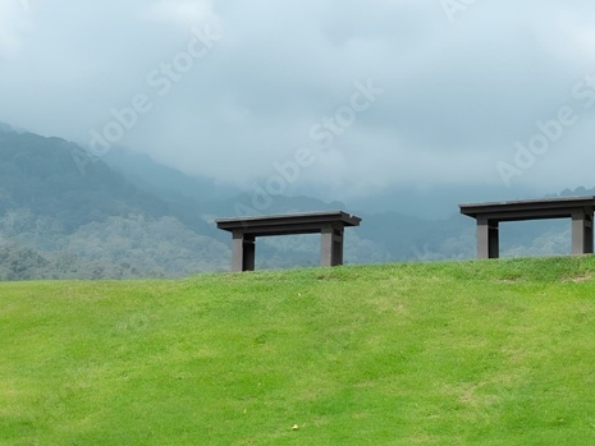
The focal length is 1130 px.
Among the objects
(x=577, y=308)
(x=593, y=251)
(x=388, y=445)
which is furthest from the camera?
(x=593, y=251)

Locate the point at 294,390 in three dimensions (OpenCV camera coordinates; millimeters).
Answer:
(-27, 3412, 23440)

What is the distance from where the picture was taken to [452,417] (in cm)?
2126

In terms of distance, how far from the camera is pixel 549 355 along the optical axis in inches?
928

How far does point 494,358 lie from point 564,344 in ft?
5.37

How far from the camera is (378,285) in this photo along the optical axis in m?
29.2

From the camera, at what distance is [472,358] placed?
78.3 feet

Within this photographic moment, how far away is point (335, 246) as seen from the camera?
110 feet

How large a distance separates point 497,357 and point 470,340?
1147mm

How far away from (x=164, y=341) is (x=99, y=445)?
487cm

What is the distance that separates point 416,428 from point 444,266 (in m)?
10.2

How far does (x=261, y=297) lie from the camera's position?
29.3 meters

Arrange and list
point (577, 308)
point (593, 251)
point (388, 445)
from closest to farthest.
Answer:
1. point (388, 445)
2. point (577, 308)
3. point (593, 251)

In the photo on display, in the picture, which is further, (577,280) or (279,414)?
(577,280)

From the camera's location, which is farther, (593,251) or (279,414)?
(593,251)

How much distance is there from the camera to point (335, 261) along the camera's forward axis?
1323 inches

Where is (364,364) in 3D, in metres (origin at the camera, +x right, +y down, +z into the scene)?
(1.43, 3.02, 24.27)

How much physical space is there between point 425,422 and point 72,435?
685 cm

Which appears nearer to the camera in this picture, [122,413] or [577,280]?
[122,413]

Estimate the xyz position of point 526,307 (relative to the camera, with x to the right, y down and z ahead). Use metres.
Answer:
(5.47, 2.04, 26.77)

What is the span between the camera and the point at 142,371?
25.2 metres

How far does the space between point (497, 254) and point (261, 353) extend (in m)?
10.4

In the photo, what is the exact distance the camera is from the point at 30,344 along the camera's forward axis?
27658mm
